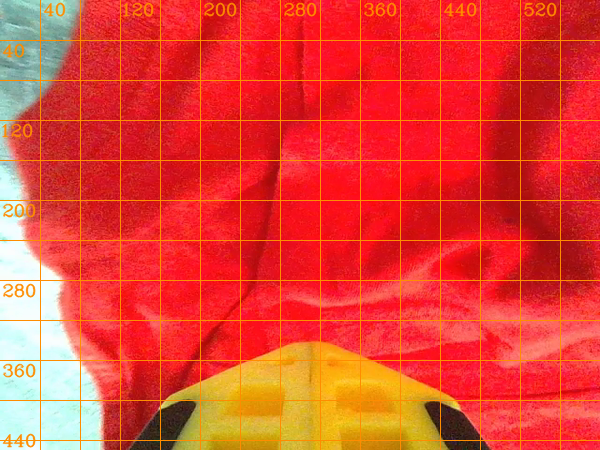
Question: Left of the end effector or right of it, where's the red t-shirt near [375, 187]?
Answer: Right.

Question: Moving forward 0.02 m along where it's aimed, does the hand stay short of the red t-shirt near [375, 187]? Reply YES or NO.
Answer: YES.

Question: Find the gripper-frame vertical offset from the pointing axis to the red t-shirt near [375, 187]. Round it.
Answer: Up: 0.03 m.

